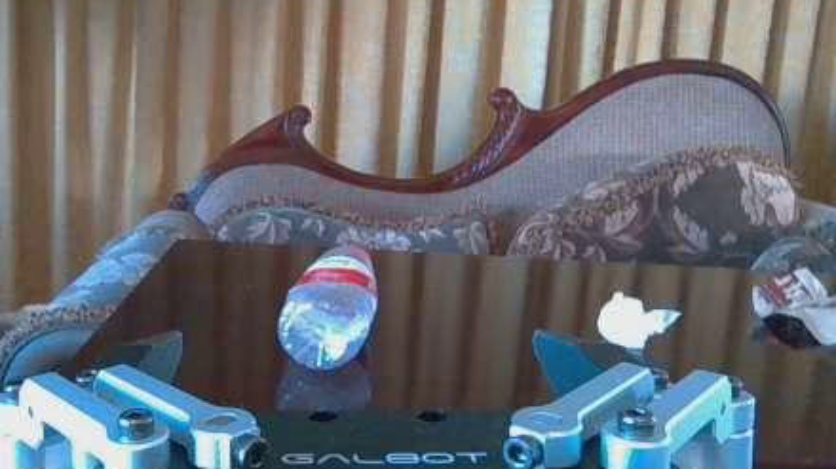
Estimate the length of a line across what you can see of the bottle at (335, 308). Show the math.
Actual size ≈ 6.7 cm
Edges: (293, 287), (371, 326)
Size in pixels = √((371 − 293)² + (326 − 287)²) = 87 px
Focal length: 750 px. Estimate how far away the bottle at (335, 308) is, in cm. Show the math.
Distance = focal length × actual size / size in pixels = 750 × 6.7 / 87 = 57.8 cm
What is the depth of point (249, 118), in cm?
261.0
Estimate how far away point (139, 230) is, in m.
1.793
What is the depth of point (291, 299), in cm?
57.0
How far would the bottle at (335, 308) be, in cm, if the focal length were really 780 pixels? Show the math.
Distance = focal length × actual size / size in pixels = 780 × 6.7 / 87 = 60.1 cm
